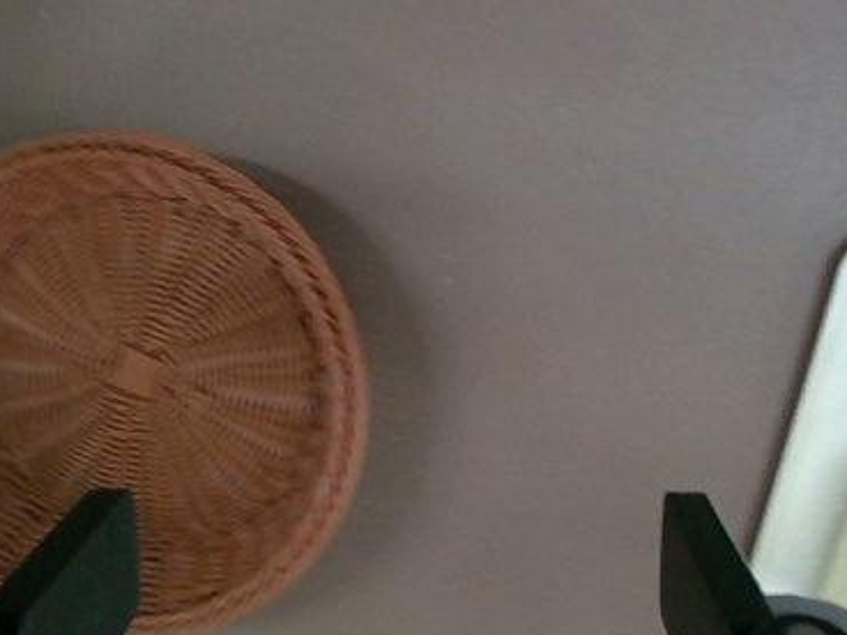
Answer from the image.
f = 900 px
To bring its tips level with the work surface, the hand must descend 366 millimetres.
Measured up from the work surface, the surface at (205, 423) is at 17 millimetres.
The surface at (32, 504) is 19 millimetres above the work surface.
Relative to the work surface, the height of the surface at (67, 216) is 16 millimetres.
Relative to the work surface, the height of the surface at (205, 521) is 20 millimetres.
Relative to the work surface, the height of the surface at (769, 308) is 0 millimetres.
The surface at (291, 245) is 59 millimetres above the work surface.
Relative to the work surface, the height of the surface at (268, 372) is 17 millimetres.
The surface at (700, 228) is 0 millimetres above the work surface.
